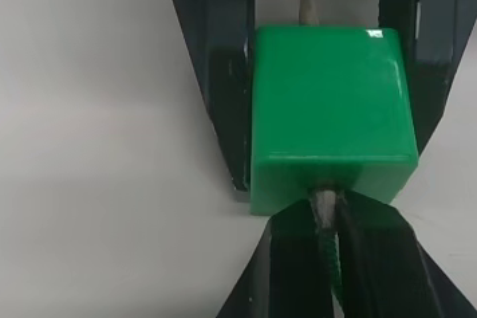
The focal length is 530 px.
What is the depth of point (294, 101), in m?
0.094
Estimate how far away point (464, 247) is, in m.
0.111
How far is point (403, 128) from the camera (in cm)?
9.3
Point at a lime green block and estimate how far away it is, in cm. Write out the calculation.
Location: (331, 106)
Edge pixels: (252, 120), (412, 120)
Apparent size = 412 - 252 = 160 px
Physical size: about 2.8 cm
Distance = focal length * physical size / apparent size = 530 * 2.8 / 160 = 9.3 cm
